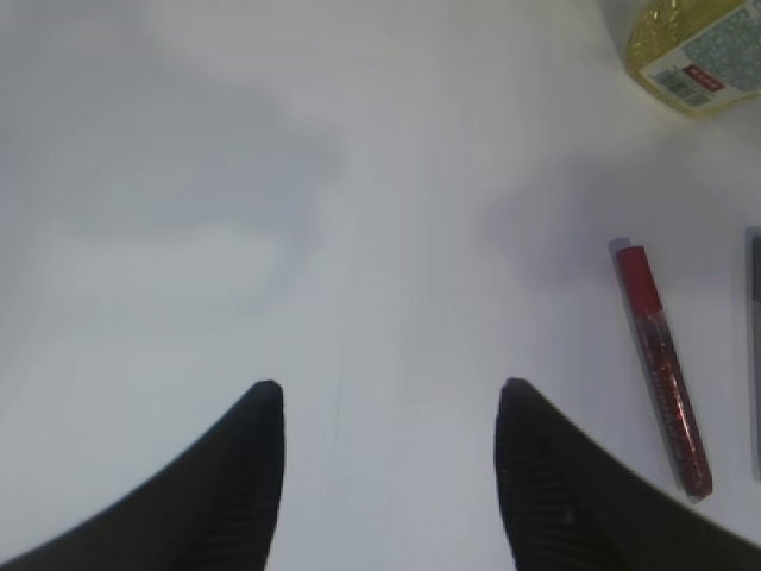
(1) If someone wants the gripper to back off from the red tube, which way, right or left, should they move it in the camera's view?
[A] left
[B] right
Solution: [A]
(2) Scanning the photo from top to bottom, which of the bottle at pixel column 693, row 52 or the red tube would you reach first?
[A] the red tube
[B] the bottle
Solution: [B]
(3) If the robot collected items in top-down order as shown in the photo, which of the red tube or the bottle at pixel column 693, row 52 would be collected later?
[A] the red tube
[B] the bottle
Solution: [A]
